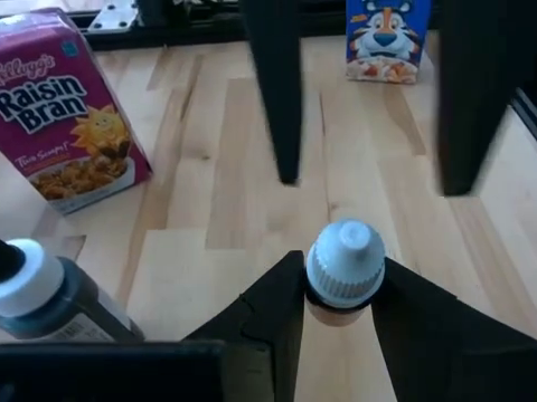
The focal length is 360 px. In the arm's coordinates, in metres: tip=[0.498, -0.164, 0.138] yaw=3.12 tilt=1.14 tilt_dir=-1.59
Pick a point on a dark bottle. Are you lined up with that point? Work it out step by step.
Dark bottle: pixel (26, 296)
Where the gripper would land if lowered vertically: (323, 394)
Gap right in the picture ≈ -0.112 m
Gap up in the picture ≈ 0.006 m
Picture right, in the arm's axes = (cos(yaw), sin(yaw)) = (cos(3.12), sin(3.12)) = (-1.000, 0.022)
Picture up, in the arm's axes = (-sin(yaw), cos(yaw)) = (-0.022, -1.000)
Move = gap right × picture right + gap up × picture up = -0.112 × (-1.000, 0.022) + 0.006 × (-0.022, -1.000) = (0.112, -0.008) m
Target = tip + move = (0.498, -0.164) + (0.112, -0.008) = (0.610, -0.172) m
Distance to move = √(0.112² + (-0.008)²) = 0.112 m
Lined up (within 0.02 m)? 0.112 ≥ 0.02, so no
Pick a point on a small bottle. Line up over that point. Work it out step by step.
Small bottle: pixel (347, 257)
Where the gripper would land if lowered vertically: (323, 394)
Gap right in the picture ≈ -0.001 m
Gap up in the picture ≈ -0.017 m (measured parallel to the ground, though from here the point appears above the landing spot)
Picture right, in the arm's axes = (cos(yaw), sin(yaw)) = (cos(3.12), sin(3.12)) = (-1.000, 0.022)
Picture up, in the arm's axes = (-sin(yaw), cos(yaw)) = (-0.022, -1.000)
Move = gap right × picture right + gap up × picture up = -0.001 × (-1.000, 0.022) + (-0.017) × (-0.022, -1.000) = (0.001, 0.017) m
Target = tip + move = (0.498, -0.164) + (0.001, 0.017) = (0.499, -0.147) m
Distance to move = √(0.001² + 0.017²) = 0.017 m
Lined up already (within 0.02 m)? 0.017 < 0.02, so yes
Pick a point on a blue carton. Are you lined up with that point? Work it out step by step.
Blue carton: pixel (387, 40)
Where the gripper would land if lowered vertically: (323, 394)
Gap right in the picture ≈ 0.067 m
Gap up in the picture ≈ 0.282 m
Picture right, in the arm's axes = (cos(yaw), sin(yaw)) = (cos(3.12), sin(3.12)) = (-1.000, 0.022)
Picture up, in the arm's axes = (-sin(yaw), cos(yaw)) = (-0.022, -1.000)
Move = gap right × picture right + gap up × picture up = 0.067 × (-1.000, 0.022) + 0.282 × (-0.022, -1.000) = (-0.073, -0.281) m
Target = tip + move = (0.498, -0.164) + (-0.073, -0.281) = (0.425, -0.445) m
Distance to move = √((-0.073)² + (-0.281)²) = 0.290 m
Lined up (within 0.02 m)? 0.290 ≥ 0.02, so no
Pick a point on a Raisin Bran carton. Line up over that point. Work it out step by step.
Raisin Bran carton: pixel (55, 112)
Where the gripper would land if lowered vertically: (323, 394)
Gap right in the picture ≈ -0.165 m
Gap up in the picture ≈ 0.134 m
Picture right, in the arm's axes = (cos(yaw), sin(yaw)) = (cos(3.12), sin(3.12)) = (-1.000, 0.022)
Picture up, in the arm's axes = (-sin(yaw), cos(yaw)) = (-0.022, -1.000)
Move = gap right × picture right + gap up × picture up = -0.165 × (-1.000, 0.022) + 0.134 × (-0.022, -1.000) = (0.162, -0.138) m
Target = tip + move = (0.498, -0.164) + (0.162, -0.138) = (0.660, -0.302) m
Distance to move = √(0.162² + (-0.138)²) = 0.213 m
Lined up already (within 0.02 m)? 0.213 ≥ 0.02, so no
